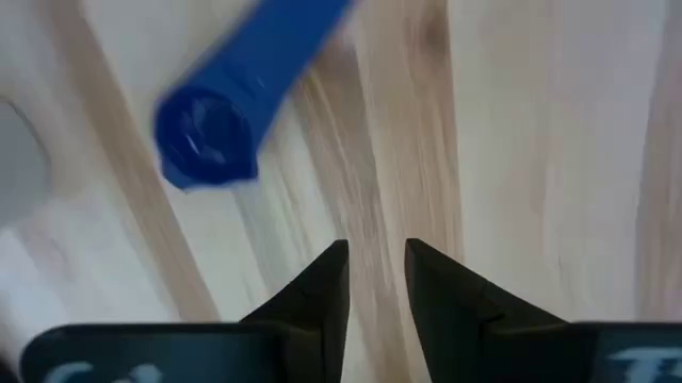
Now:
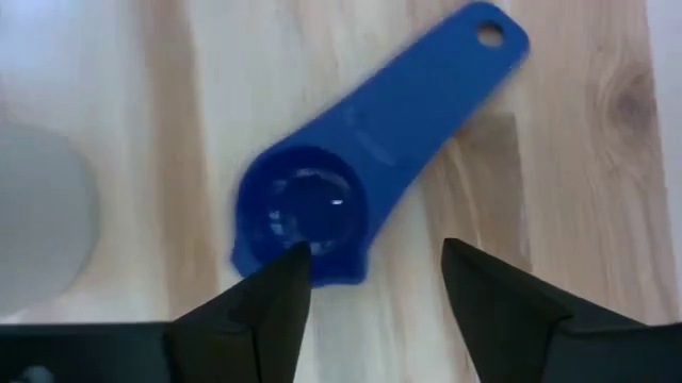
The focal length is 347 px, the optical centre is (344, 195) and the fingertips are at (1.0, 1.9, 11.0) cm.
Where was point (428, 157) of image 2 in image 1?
[292, 79]
